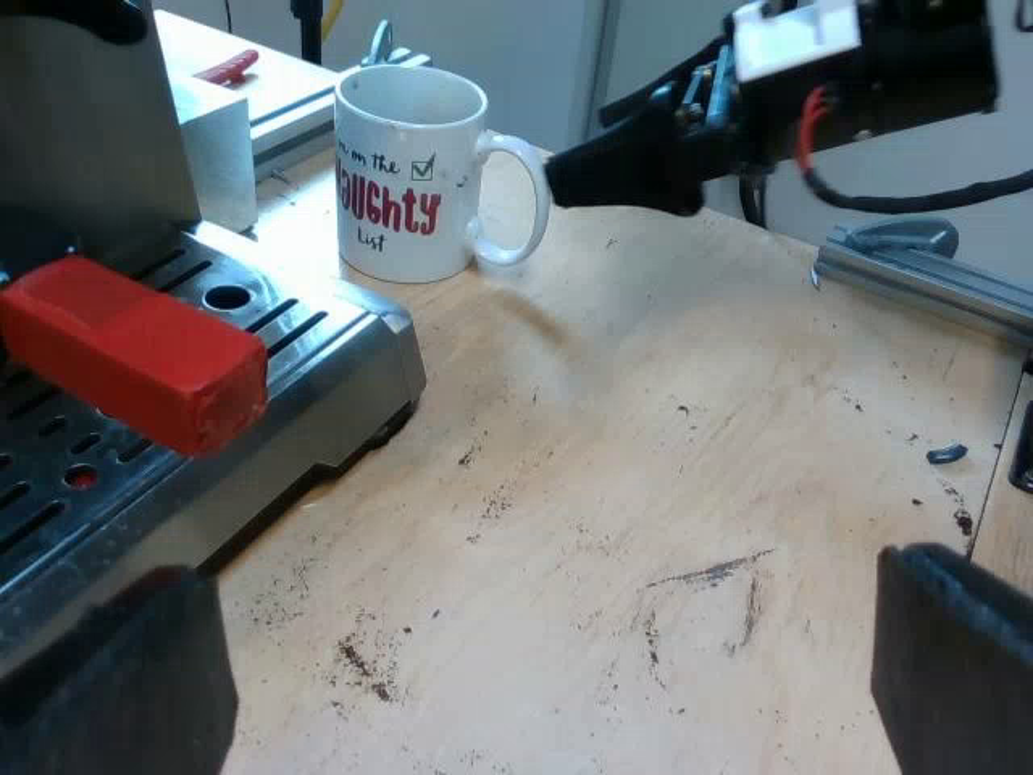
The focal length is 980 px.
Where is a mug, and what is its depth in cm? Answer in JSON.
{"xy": [404, 178], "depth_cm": 51.4}
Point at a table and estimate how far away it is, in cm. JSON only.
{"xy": [678, 485], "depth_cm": 45.0}
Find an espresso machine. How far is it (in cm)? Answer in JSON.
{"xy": [89, 138], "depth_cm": 38.9}
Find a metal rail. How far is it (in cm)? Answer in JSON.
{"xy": [928, 275], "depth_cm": 60.2}
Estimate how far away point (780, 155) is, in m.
0.413
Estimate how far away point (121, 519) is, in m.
0.322
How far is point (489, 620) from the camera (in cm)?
37.7
